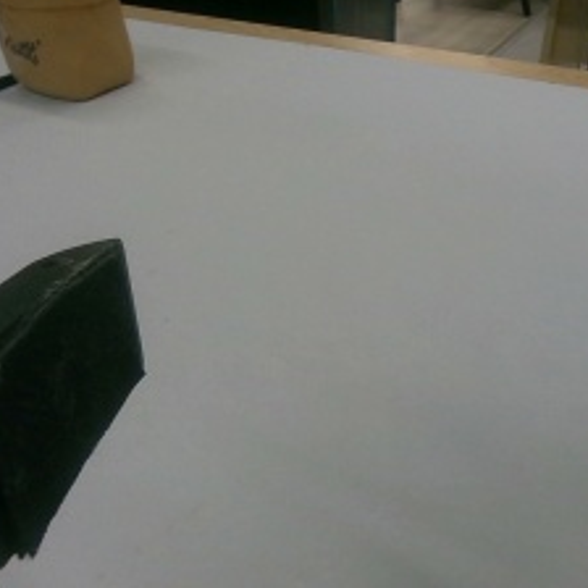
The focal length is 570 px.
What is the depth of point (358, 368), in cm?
19.5
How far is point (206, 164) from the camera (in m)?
0.31
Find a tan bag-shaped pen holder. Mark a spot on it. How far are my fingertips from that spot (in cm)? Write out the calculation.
Where the fingertips would meet: pixel (424, 306), depth ~ 11.2 cm
Tan bag-shaped pen holder: pixel (59, 6), depth ~ 34.4 cm
Ahead = object depth - fingertip depth = 34.4 - 11.2 = 23.2 cm
Right of the fingertips ~ -20.4 cm
Down from the fingertips ~ -16.8 cm
Total distance = sqrt(ahead**2 + right**2 + down**2) = sqrt(23.2**2 + (-20.4)**2 + (-16.8)**2) = 35.2 cm
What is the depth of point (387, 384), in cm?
18.9
